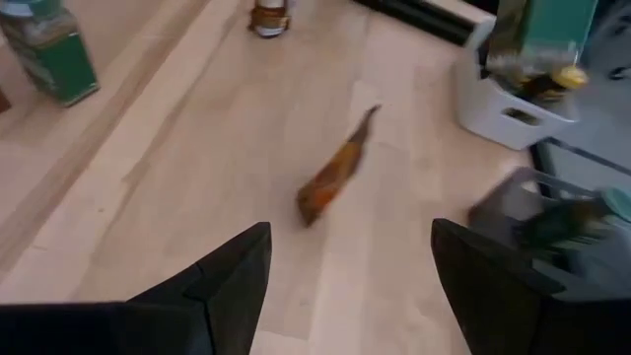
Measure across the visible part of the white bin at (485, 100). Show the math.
True size: about 18.6 cm
Opposite edges: (460, 56), (543, 137)
Size in pixels = sqrt((543 - 460)^2 + (137 - 56)^2) = 116 px
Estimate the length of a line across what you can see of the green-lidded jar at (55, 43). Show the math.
True size: about 5.6 cm
Opposite edges: (20, 61), (79, 31)
Size in pixels = sqrt((79 - 20)^2 + (61 - 31)^2) = 66 px
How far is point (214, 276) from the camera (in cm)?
6.6
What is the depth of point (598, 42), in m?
3.370
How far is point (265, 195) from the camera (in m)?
0.329
